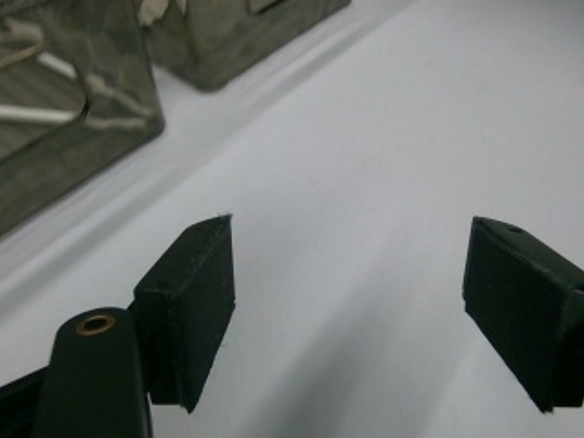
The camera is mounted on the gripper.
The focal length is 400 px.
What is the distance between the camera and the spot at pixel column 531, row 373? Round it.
~0.07 metres

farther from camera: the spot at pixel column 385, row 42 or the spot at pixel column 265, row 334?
the spot at pixel column 385, row 42

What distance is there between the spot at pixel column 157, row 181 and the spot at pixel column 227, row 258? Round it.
~0.11 metres

